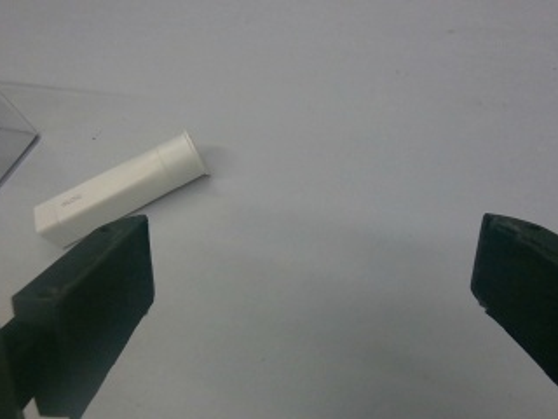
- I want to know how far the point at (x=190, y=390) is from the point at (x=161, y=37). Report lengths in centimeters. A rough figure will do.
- approx 26 cm
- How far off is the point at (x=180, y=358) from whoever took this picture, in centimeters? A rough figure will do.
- Looks like 16 cm.
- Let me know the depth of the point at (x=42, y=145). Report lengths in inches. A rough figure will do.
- Roughly 10 in from the viewpoint.
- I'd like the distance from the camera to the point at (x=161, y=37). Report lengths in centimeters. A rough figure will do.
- About 29 cm.
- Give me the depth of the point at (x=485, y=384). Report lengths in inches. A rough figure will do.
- Close to 5 in.
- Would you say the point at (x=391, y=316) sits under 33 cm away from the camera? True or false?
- true
